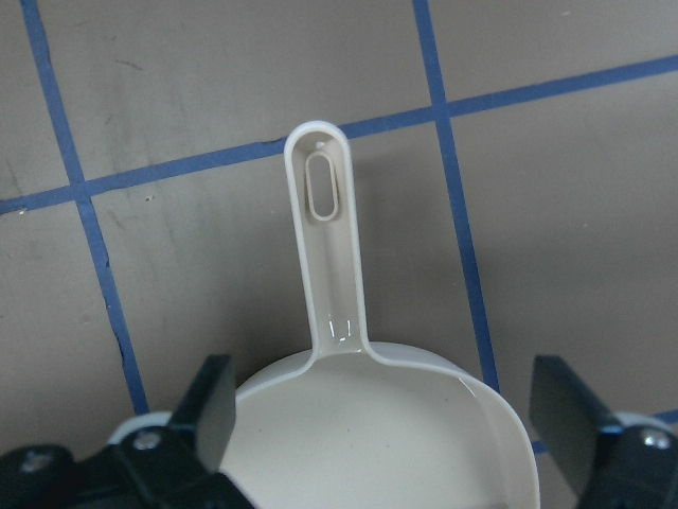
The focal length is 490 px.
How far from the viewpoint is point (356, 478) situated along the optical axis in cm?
33.1

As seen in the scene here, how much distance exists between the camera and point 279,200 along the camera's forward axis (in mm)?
324

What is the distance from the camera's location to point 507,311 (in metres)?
0.333

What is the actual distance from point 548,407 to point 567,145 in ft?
0.796

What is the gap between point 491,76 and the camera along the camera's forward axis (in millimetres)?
322

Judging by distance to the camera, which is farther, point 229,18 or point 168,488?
point 229,18

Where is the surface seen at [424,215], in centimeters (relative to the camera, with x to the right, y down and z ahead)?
(5.4, -2.5, 32.6)

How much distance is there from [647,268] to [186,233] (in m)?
0.311

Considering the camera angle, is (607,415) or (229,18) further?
(229,18)

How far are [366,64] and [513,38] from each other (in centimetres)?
9.8

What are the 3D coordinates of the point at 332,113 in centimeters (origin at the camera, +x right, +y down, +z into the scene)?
(-0.8, -9.1, 32.1)

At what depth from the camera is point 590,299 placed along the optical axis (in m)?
0.333

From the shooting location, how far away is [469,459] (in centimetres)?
32.7

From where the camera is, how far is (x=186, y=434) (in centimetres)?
10.5

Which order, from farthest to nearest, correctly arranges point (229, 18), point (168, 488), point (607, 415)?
1. point (229, 18)
2. point (607, 415)
3. point (168, 488)

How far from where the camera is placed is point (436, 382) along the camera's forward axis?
319mm

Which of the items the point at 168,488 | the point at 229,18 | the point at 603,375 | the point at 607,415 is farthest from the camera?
the point at 603,375

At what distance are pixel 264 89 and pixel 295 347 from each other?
0.171 m

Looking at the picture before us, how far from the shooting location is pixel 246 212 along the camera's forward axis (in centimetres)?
32.4

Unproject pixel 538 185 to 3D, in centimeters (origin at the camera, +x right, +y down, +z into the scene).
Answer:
(13.0, -4.5, 32.7)

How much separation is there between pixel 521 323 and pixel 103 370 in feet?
0.933

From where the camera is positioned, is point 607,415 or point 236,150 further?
point 236,150

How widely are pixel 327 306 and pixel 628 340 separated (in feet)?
0.681
